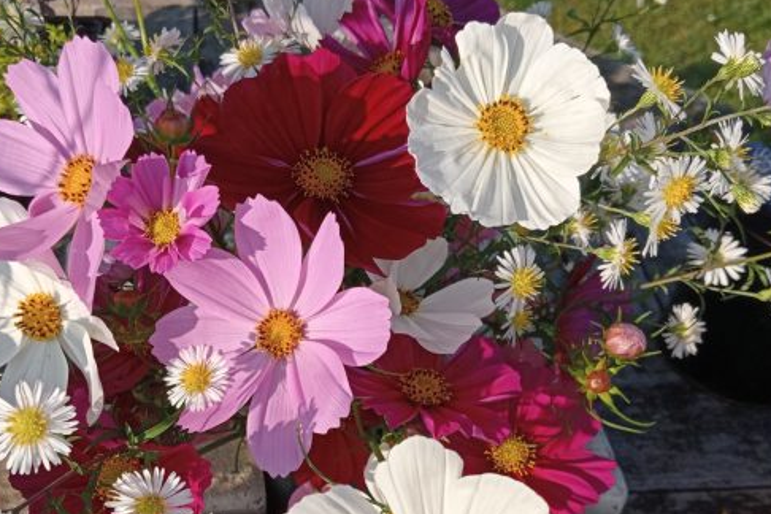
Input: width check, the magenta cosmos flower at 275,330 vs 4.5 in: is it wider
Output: No.
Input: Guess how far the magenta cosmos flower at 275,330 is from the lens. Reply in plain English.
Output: The magenta cosmos flower at 275,330 appears at a camera distance of 17.1 in.
